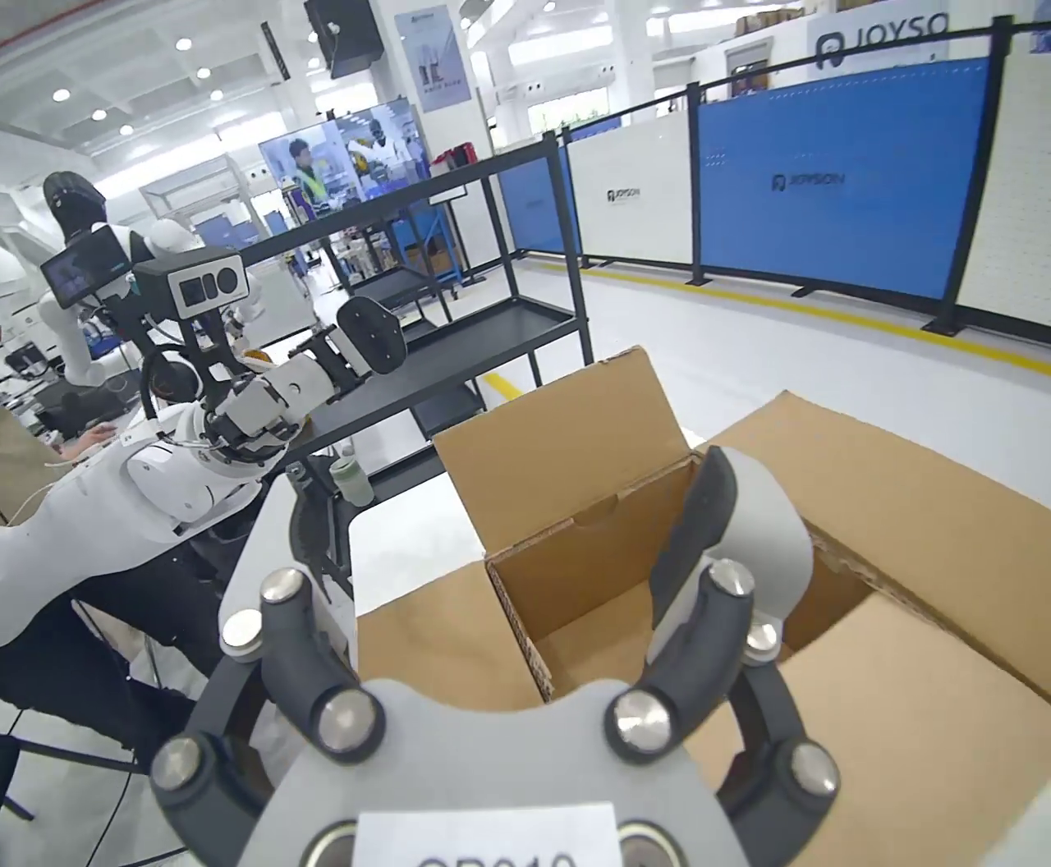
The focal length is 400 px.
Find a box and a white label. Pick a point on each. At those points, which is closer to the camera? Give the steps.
Box: pixel (917, 669), depth: about 21.5 cm
White label: pixel (538, 835), depth: about 5.1 cm
Compare the depths: 5.1 < 21.5
Closer to the camera: white label
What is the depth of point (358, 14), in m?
2.90
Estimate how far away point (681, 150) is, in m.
2.42
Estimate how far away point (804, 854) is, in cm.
17.1
